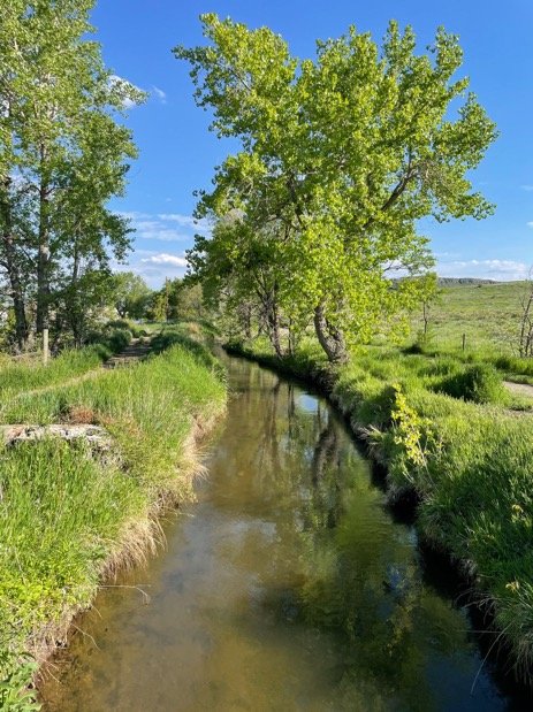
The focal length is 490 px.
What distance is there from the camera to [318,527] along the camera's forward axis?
8.05 meters

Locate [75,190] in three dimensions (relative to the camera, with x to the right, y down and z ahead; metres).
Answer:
(-8.90, -7.72, 22.95)

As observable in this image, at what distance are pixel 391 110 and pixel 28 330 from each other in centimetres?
1999

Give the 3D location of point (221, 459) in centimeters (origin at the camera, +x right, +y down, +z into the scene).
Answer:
(-106, 245, 1162)

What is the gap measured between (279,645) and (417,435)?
3.76 meters

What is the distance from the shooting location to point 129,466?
292 inches

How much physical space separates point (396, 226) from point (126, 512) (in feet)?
55.0

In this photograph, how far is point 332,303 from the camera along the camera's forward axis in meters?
20.1

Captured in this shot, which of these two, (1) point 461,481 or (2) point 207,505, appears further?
(2) point 207,505

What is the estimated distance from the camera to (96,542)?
18.3 ft

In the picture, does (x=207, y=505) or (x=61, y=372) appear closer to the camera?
(x=207, y=505)

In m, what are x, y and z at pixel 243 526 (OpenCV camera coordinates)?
(-0.38, 2.78, 8.02)

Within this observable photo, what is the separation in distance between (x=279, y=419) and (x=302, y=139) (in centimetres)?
1061

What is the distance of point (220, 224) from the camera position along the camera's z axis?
114ft

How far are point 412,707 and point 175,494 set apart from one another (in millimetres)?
4943

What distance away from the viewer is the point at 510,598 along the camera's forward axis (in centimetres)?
471

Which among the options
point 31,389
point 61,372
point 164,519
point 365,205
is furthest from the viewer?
point 365,205

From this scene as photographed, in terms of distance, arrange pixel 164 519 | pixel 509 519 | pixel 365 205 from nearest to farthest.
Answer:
pixel 509 519
pixel 164 519
pixel 365 205

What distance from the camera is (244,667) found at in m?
4.87

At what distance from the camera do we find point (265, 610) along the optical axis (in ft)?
19.0

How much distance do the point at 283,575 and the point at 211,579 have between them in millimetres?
958

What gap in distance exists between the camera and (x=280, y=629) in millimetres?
5426

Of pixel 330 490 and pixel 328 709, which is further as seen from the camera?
pixel 330 490
